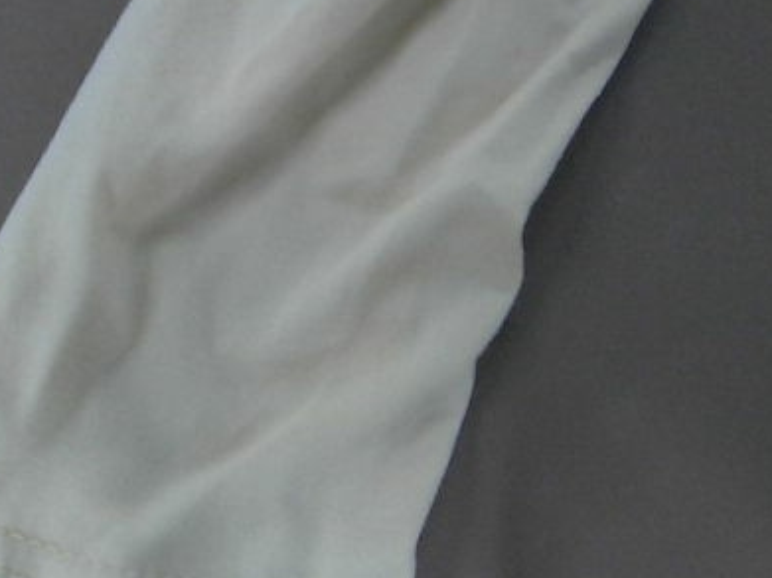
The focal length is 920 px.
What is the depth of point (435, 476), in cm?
16.4
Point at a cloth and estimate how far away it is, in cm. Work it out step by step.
Position in the image: (164, 462)
Edges: (91, 69), (522, 257)
Size in the image = √((522 - 91)² + (257 - 69)²) = 470 px
Actual size ≈ 8.7 cm
Depth = focal length × actual size / size in the image = 920 × 8.7 / 470 = 17.0 cm
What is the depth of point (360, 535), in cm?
16.2
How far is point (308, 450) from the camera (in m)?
0.165
